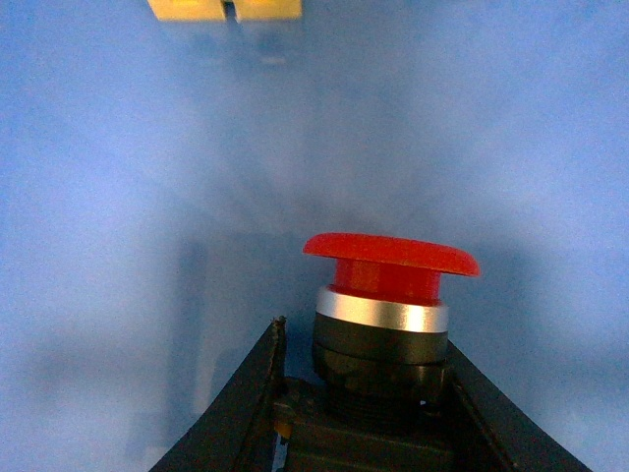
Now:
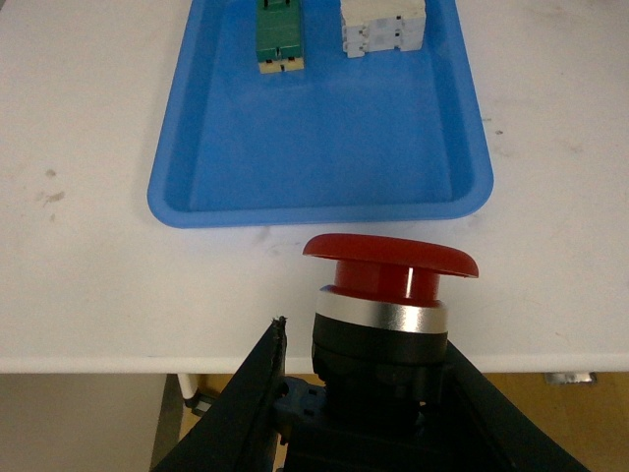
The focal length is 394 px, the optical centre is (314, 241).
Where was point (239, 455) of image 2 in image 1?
on the gripper
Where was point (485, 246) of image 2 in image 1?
out of view
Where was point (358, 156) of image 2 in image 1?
hidden
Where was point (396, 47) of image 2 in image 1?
out of view
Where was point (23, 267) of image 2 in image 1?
out of view
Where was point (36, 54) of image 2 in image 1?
out of view
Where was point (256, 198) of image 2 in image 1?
out of view
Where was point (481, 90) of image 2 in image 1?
out of view
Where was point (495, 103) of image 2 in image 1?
out of view
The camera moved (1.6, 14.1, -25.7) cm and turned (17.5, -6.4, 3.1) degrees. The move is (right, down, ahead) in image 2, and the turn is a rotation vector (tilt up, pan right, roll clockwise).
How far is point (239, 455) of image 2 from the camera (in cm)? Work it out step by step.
Same point in image 1: it moves with the camera, so can't triangulate
Depth by eye ≈ 6.0 cm
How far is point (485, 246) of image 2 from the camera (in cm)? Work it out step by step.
Same point in image 1: out of view, so can't triangulate
Depth by eye ≈ 29.3 cm
